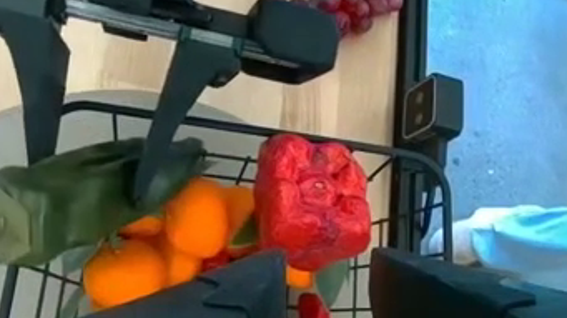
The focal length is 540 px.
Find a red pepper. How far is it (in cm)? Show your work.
Location: (311, 207)
Edge pixels: (312, 144), (312, 270)
Size in the image = 270 - 144 = 126 px
Real size ~ 6.8 cm
Depth = focal length * real size / size in the image = 540 * 6.8 / 126 = 29.1 cm
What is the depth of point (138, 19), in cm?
24.7
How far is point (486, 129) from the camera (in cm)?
170.2
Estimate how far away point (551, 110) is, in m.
1.79
